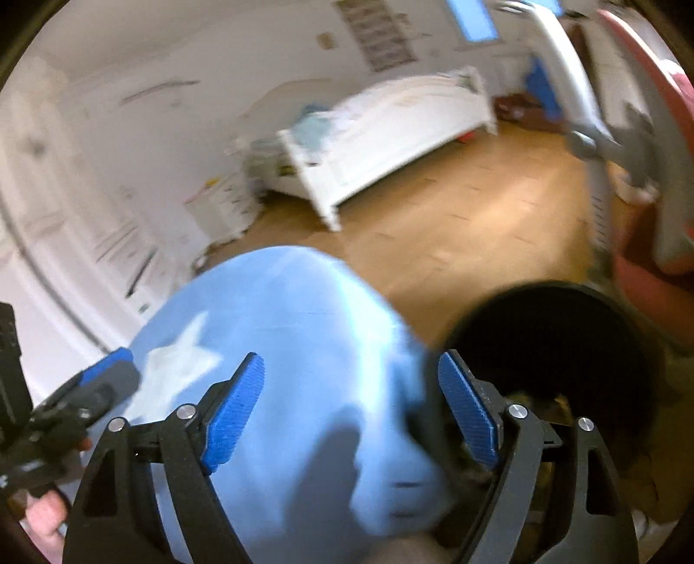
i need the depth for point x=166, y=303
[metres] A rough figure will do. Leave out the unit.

0.5

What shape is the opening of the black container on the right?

Round, like a circle

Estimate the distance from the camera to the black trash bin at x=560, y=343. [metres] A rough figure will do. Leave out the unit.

0.3

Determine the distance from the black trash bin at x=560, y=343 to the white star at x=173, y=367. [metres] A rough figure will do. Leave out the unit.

0.5

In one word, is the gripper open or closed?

Open

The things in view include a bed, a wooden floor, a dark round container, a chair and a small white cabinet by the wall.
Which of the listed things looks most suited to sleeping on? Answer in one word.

Bed

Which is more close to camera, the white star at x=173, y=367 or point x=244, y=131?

white star at x=173, y=367

